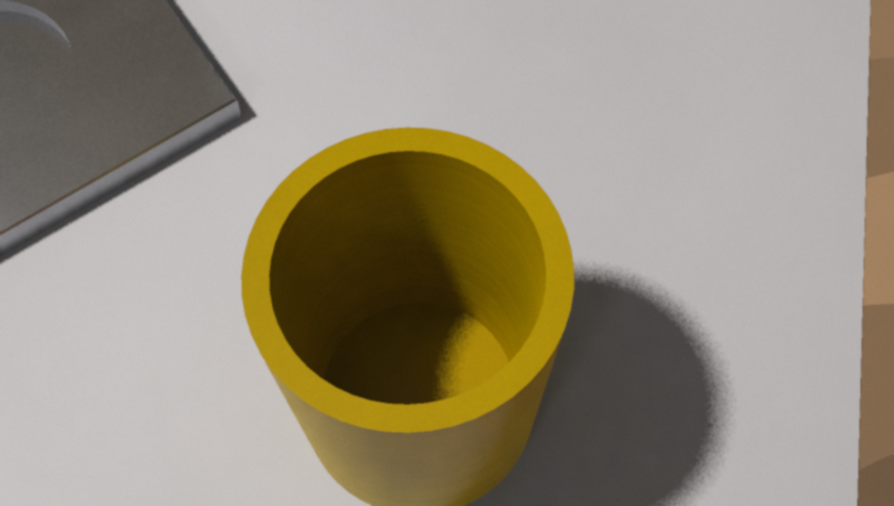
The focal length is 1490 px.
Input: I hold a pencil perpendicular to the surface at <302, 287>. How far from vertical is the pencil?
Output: Roughly 87 deg
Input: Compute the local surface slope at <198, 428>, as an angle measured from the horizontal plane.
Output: Roughly 0 deg
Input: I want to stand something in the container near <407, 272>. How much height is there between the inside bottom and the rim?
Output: Roughly 2.3 inches
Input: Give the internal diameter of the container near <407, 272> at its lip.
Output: Roughly 1.8 inches
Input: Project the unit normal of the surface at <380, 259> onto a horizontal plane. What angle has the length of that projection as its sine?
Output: Roughly 87 deg
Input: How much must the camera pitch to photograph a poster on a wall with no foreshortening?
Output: Roughly 65 deg
